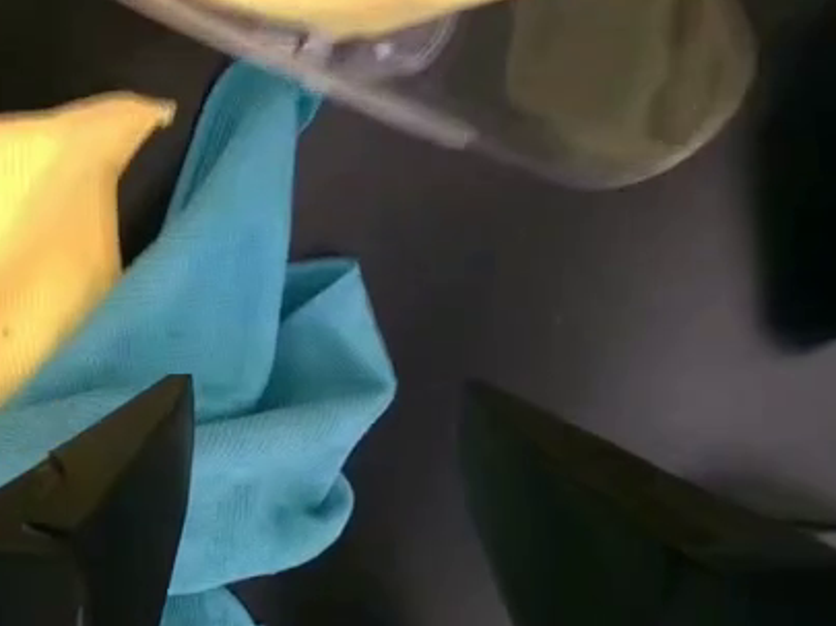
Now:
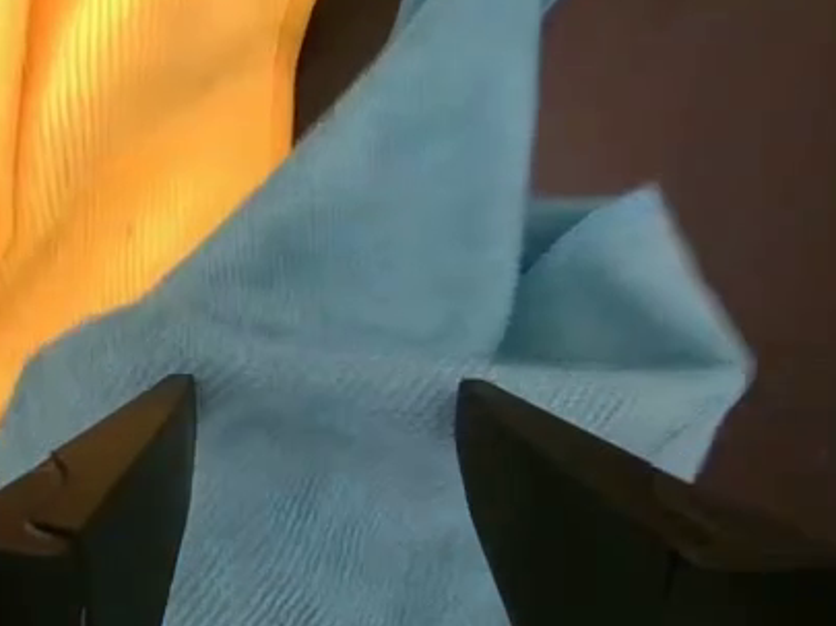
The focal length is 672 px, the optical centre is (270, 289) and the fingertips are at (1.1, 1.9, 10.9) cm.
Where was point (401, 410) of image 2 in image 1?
[219, 452]
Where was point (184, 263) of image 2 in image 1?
[59, 352]
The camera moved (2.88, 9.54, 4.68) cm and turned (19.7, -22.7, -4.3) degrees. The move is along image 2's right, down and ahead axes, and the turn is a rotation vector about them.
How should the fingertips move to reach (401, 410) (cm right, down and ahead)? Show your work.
In image 1: (219, 452)
Lens distortion: small
Corrected for the turn = (219, 452) rotated by (-19.7, 22.7, 4.3) degrees = (485, 757)
Disparity in y = 757 - 410 = 347 px
Pixels from centre = 757 - 289 = 468 px
Depth = (focal length · move down - pixels from centre · move ahead) / disparity = (672 · 9.54 - 468 · 4.68) / 347 = (6410.88 - 2190.24) / 347 = 4220.64 / 347 = 12.2 cm
Right of the camera = (x - centre x) · depth / focal length = (401 - 270) · 12.2 / 672 = 2.4 cm
Down from the camera = (y - centre y) · depth / focal length = (410 - 289) · 12.2 / 672 = 2.2 cm
Offset = (right, down, depth) - fingertips = (2.4, 2.2, 12.2) - (1.1, 1.9, 10.9) = (1.3, 0.3, 1.3) cm
Is that point where the fingertips would close? maybe
